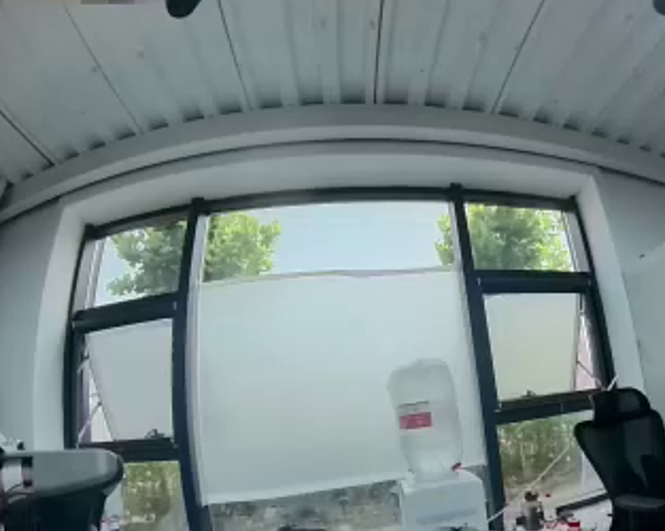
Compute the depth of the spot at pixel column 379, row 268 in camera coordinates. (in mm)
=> Roughly 1980 mm.
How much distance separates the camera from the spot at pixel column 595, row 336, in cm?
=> About 157.5 cm from the camera.
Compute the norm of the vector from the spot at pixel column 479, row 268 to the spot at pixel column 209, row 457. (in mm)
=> About 1963 mm, straight-line.
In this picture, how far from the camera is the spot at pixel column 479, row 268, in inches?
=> It's about 74.7 in away.
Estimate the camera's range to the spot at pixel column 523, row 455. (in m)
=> That's 1.394 m.
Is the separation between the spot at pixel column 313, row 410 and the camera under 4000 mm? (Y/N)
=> Y
